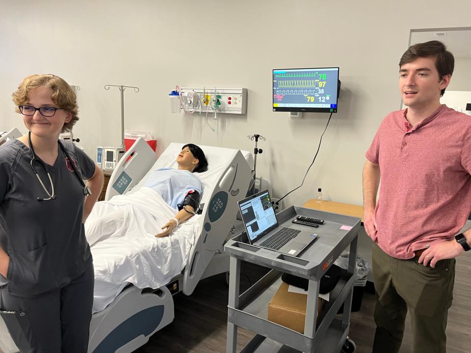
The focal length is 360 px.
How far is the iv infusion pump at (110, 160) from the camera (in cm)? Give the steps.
Opposite edges: (96, 152), (124, 152)
Real size across the view ≈ 29.1 cm
Size in pixels = 124 - 96 = 28 px
Depth = focal length · real size / size in pixels = 360 · 29.1 / 28 = 374.1 cm
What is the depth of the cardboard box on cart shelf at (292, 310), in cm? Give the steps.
Opposite edges: (272, 296), (317, 316)
Real size across the view ≈ 22.0 cm
Size in pixels = √((317 - 272)² + (316 - 296)²) = 49 px
Depth = focal length · real size / size in pixels = 360 · 22.0 / 49 = 161.6 cm
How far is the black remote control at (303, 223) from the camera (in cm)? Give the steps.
Opposite edges: (291, 221), (319, 226)
Real size across the view ≈ 14.8 cm
Size in pixels = √((319 - 291)² + (226 - 221)²) = 28 px
Depth = focal length · real size / size in pixels = 360 · 14.8 / 28 = 190.3 cm
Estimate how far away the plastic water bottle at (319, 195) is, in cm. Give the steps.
Opposite edges: (319, 187), (319, 202)
Real size across the view ≈ 12.4 cm
Size in pixels = 202 - 187 = 15 px
Depth = focal length · real size / size in pixels = 360 · 12.4 / 15 = 297.6 cm
